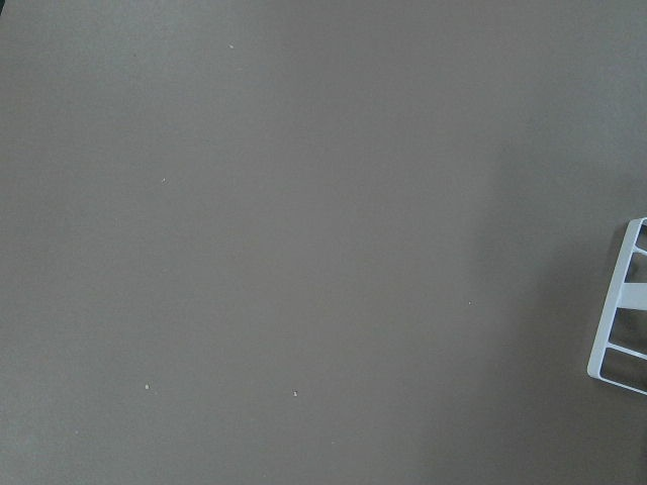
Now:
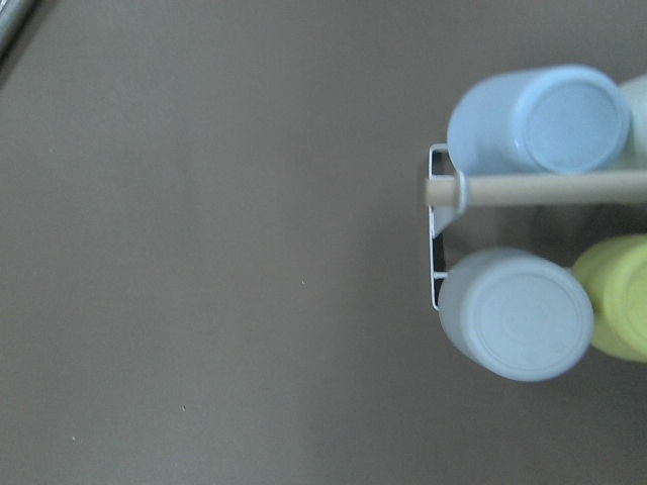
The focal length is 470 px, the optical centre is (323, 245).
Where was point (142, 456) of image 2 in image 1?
[231, 429]
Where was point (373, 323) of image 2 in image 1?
[528, 368]
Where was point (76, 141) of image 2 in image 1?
[269, 54]
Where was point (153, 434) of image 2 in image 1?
[252, 410]
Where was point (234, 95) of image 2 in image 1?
[463, 84]
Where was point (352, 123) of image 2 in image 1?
[570, 164]
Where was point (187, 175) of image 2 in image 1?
[386, 145]
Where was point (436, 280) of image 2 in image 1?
[606, 349]
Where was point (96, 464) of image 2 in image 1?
[171, 423]
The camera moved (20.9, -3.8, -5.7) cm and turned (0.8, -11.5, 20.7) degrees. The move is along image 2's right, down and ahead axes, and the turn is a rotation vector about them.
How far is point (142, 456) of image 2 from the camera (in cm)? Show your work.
Same point in image 1: (231, 429)
Lens distortion: small
Corrected for the turn = (231, 429) rotated by (-0.8, 11.5, -20.7) degrees = (396, 439)
Disparity in x = 396 - 142 = 254 px
Pixels from centre = 396 - 323 = 73 px
Depth = (focal length · move right - pixels from centre · move ahead) / disparity = (470 · 20.9 - 73 · (-5.7)) / 254 = (9823 - (-416.1)) / 254 = 10239.1 / 254 = 40.3 cm
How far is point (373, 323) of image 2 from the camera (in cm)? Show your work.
Same point in image 1: (528, 368)
Lens distortion: small
Corrected for the turn = (528, 368) rotated by (-0.8, 11.5, -20.7) degrees = (689, 282)
Disparity in x = 689 - 373 = 316 px
Pixels from centre = 689 - 323 = 366 px
Depth = (focal length · move right - pixels from centre · move ahead) / disparity = (470 · 20.9 - 366 · (-5.7)) / 316 = (9823 - (-2086.2)) / 316 = 11909.2 / 316 = 37.7 cm
